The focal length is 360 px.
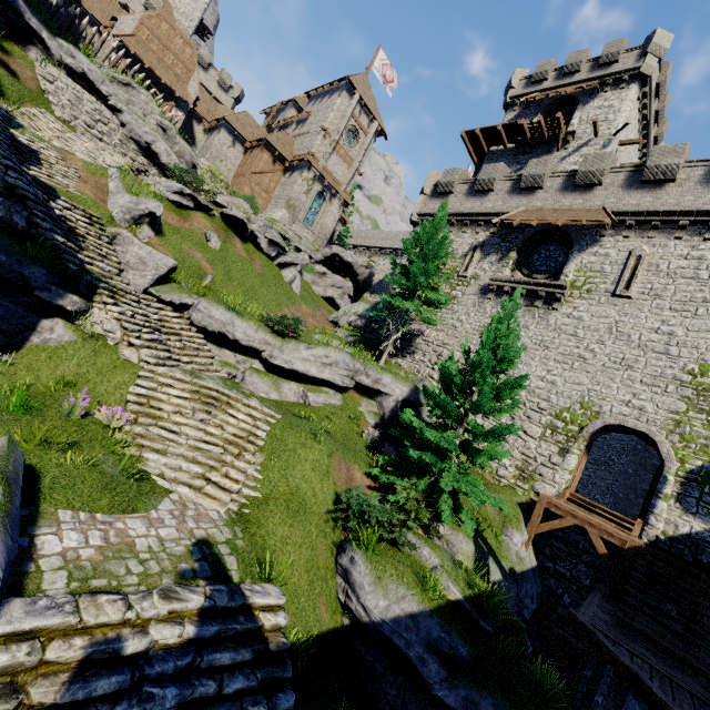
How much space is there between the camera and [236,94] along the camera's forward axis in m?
46.1

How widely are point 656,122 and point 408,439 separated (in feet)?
121

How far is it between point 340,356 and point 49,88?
2156 centimetres

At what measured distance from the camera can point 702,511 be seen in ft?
42.5

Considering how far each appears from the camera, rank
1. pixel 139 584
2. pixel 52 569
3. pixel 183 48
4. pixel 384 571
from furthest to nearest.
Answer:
pixel 183 48 → pixel 384 571 → pixel 139 584 → pixel 52 569

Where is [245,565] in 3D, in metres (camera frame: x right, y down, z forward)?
(-2.13, 4.11, 6.93)

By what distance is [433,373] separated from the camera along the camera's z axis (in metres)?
20.6

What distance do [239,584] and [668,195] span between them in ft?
75.7

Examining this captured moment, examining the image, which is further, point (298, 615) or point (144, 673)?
point (298, 615)

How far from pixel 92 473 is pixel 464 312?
19523 millimetres

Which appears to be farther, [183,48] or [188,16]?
[188,16]

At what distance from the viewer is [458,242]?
2377cm

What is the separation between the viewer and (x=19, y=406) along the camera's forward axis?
773 cm

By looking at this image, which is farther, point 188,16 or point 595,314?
point 188,16

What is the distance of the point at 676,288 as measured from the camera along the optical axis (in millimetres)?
15734

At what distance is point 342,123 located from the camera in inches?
1355

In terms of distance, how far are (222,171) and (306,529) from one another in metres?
35.6

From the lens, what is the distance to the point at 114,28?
26.4 meters

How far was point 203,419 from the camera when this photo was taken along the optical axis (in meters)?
10.1

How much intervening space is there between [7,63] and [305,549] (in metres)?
25.9

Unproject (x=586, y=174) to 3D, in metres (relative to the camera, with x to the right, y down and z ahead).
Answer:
(12.49, -9.74, 19.17)

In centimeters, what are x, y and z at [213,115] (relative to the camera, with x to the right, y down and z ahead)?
(-1404, -2374, 3525)

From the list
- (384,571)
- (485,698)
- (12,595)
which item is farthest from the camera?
(384,571)
